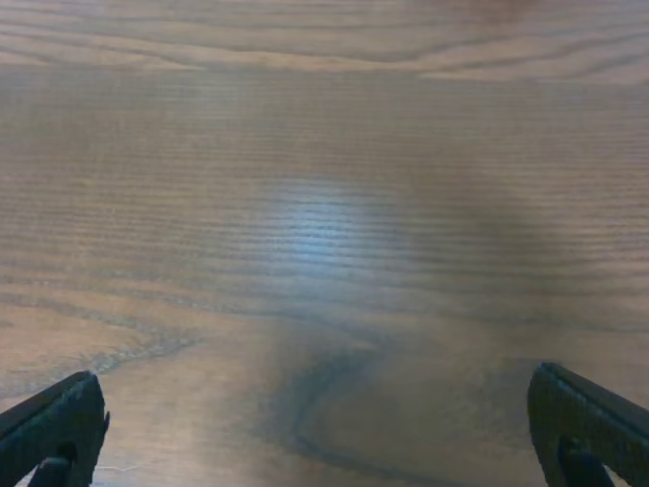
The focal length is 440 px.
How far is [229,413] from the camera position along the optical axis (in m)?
0.179

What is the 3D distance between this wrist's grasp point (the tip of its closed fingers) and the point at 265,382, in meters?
0.097

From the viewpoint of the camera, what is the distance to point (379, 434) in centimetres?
17.7

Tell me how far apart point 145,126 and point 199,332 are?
136 mm

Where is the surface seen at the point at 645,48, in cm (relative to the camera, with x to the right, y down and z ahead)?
(21.8, -13.3, 30.4)

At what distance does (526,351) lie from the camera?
0.644 ft

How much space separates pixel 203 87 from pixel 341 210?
0.417 feet

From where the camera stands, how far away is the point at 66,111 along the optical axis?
262mm

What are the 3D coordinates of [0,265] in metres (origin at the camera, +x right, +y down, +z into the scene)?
(-0.161, 0.011, 0.209)

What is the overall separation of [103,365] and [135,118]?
150 mm

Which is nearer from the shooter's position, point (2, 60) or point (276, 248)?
point (276, 248)

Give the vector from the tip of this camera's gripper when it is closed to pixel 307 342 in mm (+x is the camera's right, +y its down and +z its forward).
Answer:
(-3, 10, 100)

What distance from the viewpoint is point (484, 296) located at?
0.685ft

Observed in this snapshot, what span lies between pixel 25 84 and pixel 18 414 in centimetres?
28.0

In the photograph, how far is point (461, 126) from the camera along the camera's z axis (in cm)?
26.4

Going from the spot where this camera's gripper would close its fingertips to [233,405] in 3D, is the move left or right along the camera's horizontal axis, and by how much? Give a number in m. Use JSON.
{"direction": "left", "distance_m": 0.034}

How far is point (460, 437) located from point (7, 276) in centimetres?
22.0

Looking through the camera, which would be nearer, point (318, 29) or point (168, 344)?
point (168, 344)

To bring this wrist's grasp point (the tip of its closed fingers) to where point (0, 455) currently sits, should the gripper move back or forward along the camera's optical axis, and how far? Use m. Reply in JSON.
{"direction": "back", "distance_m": 0.031}

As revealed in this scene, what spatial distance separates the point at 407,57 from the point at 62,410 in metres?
0.285

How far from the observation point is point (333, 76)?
0.283 m

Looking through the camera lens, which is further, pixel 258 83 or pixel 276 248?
pixel 258 83

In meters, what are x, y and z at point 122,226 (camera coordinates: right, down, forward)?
(-0.105, -0.009, 0.222)

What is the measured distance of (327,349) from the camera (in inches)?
7.64

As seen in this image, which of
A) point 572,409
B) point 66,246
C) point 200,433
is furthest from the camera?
point 66,246

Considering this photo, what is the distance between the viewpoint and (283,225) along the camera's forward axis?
226mm

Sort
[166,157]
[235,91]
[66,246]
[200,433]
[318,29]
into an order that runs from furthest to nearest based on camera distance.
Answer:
[318,29] > [235,91] > [166,157] > [66,246] > [200,433]
